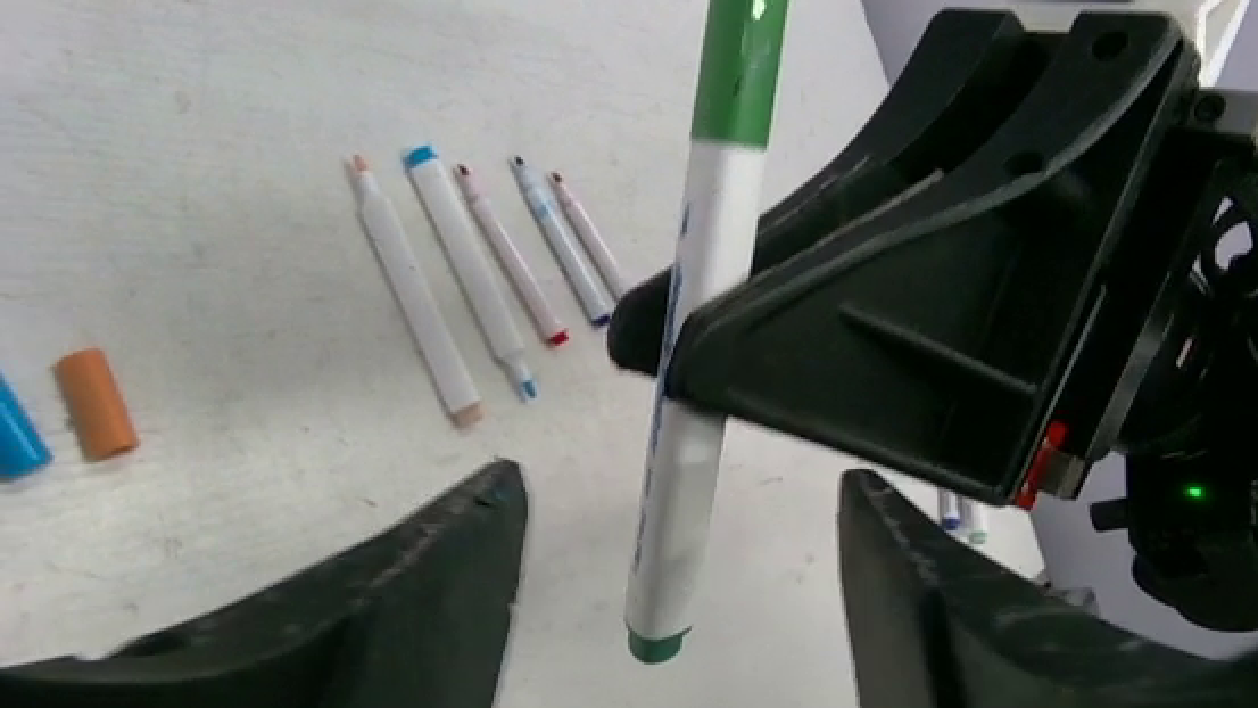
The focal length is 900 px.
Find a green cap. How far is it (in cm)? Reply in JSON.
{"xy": [735, 76], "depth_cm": 13.7}
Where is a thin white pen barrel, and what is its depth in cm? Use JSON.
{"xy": [492, 228], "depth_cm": 38.8}
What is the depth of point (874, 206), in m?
0.176
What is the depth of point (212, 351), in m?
0.290
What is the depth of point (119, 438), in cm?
25.4
